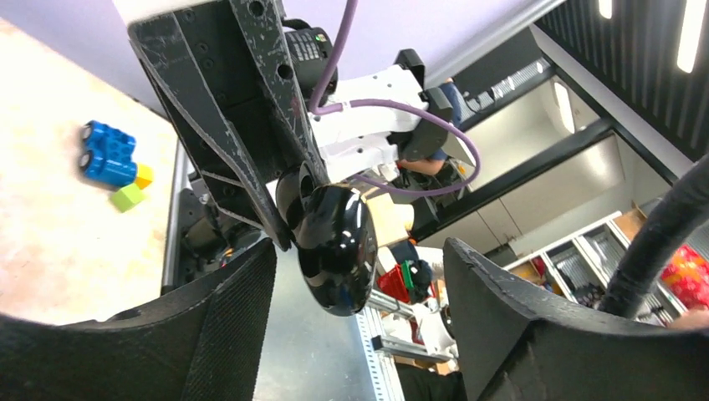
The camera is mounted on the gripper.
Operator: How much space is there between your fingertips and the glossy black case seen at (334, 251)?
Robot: 3.3 centimetres.
